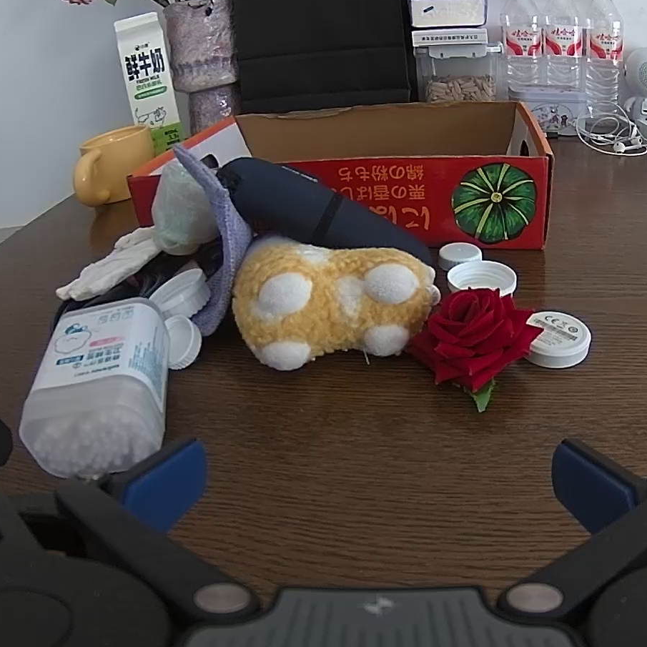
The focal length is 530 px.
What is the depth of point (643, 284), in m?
0.323
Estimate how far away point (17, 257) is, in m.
0.474
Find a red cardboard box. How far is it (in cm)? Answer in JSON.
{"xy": [452, 173], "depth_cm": 34.9}
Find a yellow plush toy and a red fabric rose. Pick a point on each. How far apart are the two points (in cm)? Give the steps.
Yellow plush toy: at (302, 302), depth ≈ 24.8 cm
Red fabric rose: at (477, 331), depth ≈ 24.2 cm
Offset in the image plane ≈ 8.2 cm
Depth offset = 24.8 − 24.2 = 0.6 cm
Straight-line distance = √(offset in the image plane² + depth offset²) = √(8.2² + 0.6²) = 8.2 cm
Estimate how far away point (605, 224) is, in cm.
41.1
